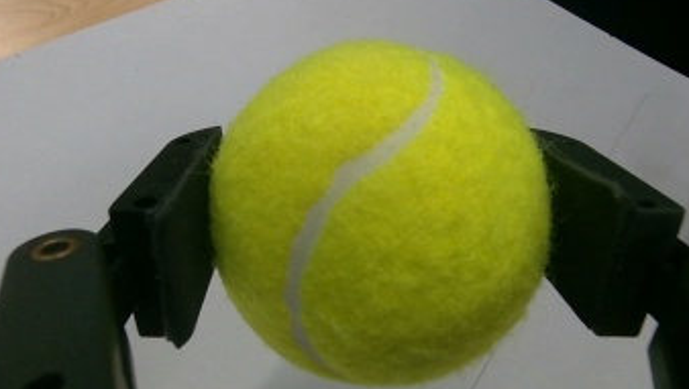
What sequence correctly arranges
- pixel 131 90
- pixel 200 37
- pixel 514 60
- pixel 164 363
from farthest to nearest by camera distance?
pixel 514 60
pixel 200 37
pixel 131 90
pixel 164 363

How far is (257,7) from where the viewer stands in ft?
1.080

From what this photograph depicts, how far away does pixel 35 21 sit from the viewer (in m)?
0.306

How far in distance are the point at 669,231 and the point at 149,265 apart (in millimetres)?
90

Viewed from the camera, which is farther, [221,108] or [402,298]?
[221,108]

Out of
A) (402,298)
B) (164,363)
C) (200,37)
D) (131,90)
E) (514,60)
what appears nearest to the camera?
(402,298)

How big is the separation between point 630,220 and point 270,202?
63 millimetres

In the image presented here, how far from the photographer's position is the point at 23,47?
289 mm

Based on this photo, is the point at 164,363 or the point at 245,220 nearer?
the point at 245,220

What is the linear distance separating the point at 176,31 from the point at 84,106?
0.086 metres

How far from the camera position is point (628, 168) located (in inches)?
11.99

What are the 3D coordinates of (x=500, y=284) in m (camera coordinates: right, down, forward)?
(0.028, 0.016, 0.078)

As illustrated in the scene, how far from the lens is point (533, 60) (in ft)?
1.182

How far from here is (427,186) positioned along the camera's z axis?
2.86 inches

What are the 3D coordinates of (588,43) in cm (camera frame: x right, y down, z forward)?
(21.7, -13.4, 39.3)

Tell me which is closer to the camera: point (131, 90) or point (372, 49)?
point (372, 49)

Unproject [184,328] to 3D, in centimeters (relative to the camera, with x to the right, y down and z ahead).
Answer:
(-3.0, 2.6, 8.3)

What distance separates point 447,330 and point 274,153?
0.044m

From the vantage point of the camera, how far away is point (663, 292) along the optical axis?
0.076 metres

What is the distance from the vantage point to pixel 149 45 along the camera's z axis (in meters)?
0.281

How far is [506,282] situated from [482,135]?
0.026 m

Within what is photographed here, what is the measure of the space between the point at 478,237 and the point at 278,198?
3.5cm

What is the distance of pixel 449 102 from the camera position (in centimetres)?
7.8
